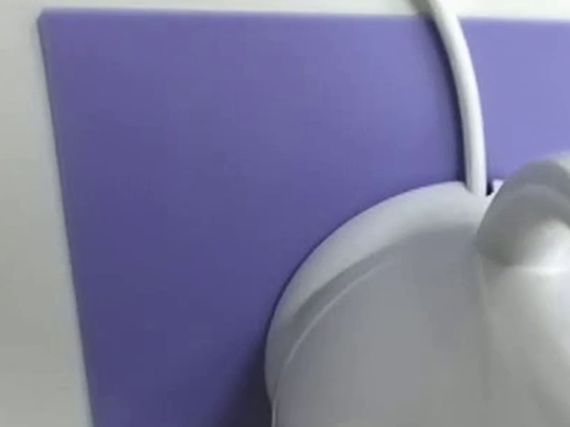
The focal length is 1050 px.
- How far is pixel x=95, y=26 from where the picture was taken, in cm? Answer in a sentence.
- Its depth is about 31.7 cm.
- At what distance from the camera does the kettle located at x=391, y=396 appear, in cm? Answer in a sentence.
- It's 26.9 cm away.
- Does pixel x=455, y=229 lie beyond 10 cm of the camera?
- yep
- Let me know the depth of pixel x=280, y=207. Report lengths in cm. Answer in a sentence.
- That's 34.2 cm.
- Given 27 cm, is pixel x=178, y=317 nearer the camera than that?
- nope
